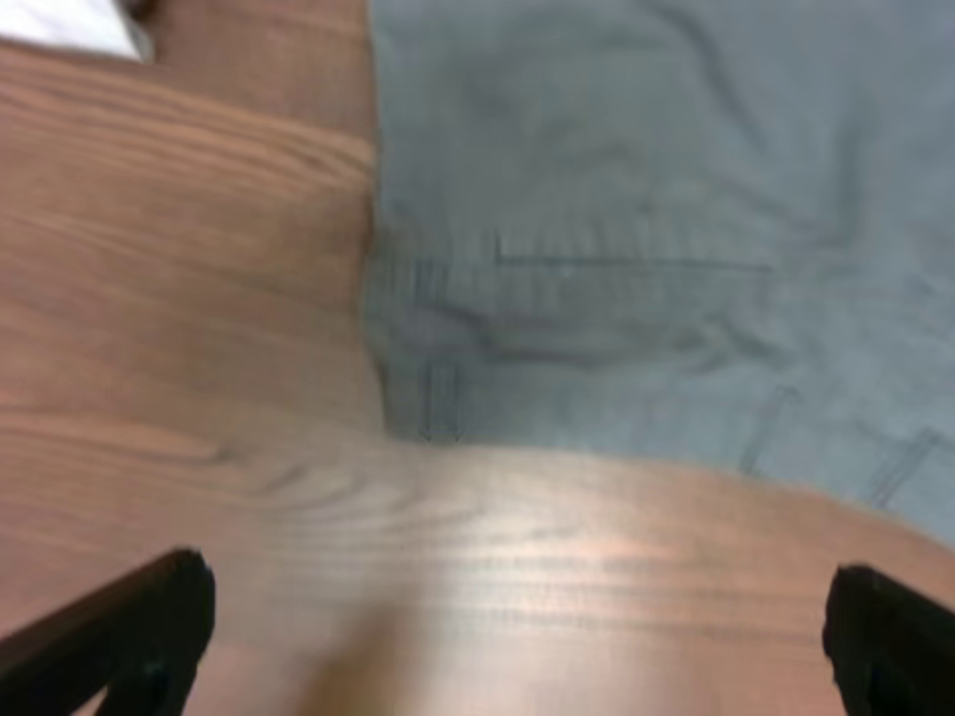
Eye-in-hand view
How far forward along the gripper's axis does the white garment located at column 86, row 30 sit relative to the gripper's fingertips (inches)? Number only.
7.9
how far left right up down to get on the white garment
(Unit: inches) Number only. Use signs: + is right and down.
[-6.5, -3.1]
